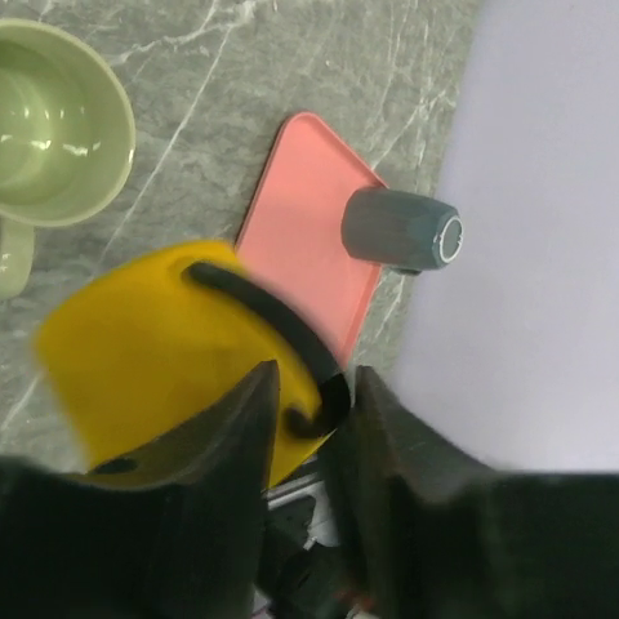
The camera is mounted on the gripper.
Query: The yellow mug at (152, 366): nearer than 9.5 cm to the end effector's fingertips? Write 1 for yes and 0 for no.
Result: 1
